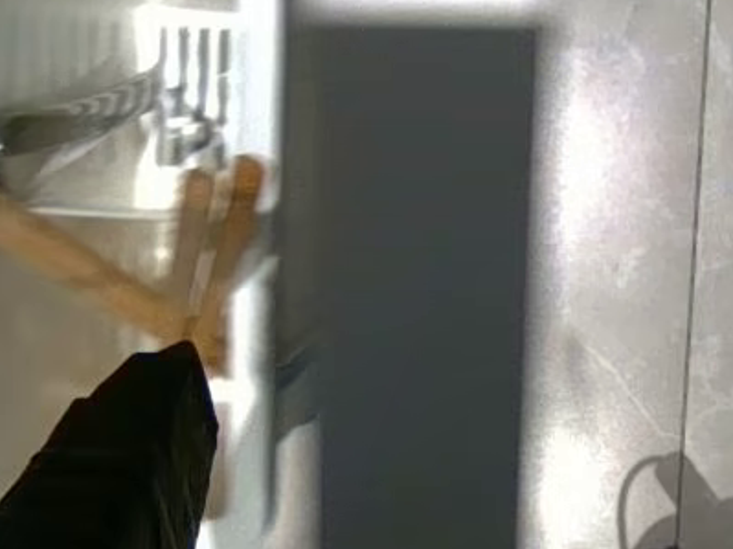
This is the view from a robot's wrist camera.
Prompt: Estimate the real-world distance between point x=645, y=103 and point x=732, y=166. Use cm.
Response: 7.5 centimeters.

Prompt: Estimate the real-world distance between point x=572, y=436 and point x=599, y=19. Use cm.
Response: 29.1 centimeters.

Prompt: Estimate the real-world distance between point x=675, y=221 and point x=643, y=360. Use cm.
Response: 10.1 centimeters.

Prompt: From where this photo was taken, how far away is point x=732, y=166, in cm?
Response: 82.5 centimeters.

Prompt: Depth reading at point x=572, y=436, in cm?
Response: 84.2 centimeters.

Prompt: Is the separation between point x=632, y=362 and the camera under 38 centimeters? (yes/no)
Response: No.

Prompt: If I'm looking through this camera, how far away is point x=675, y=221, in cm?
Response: 83.3 centimeters.

